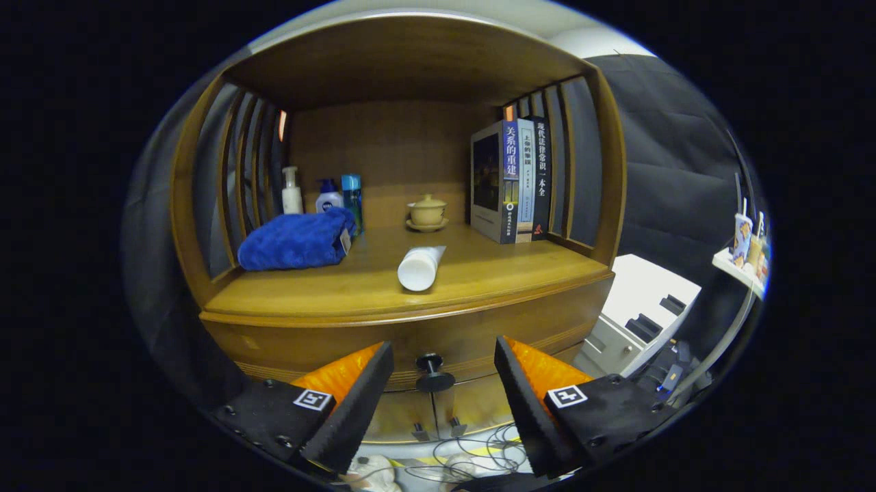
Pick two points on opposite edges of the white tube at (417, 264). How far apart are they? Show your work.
Physical span ≈ 3.7 cm
Edge pixels: (401, 260), (437, 271)
Span in the image = √((437 − 401)² + (271 − 260)²) = 38 px
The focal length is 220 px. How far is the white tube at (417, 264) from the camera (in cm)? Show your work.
Depth = focal length × physical span / span in the image = 220 × 3.7 / 38 = 21.4 cm
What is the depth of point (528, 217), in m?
0.384
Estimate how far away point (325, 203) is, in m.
0.422
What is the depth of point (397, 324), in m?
0.197
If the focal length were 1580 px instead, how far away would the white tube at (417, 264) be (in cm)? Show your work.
Depth = focal length × physical span / span in the image = 1580 × 3.7 / 38 = 153.8 cm
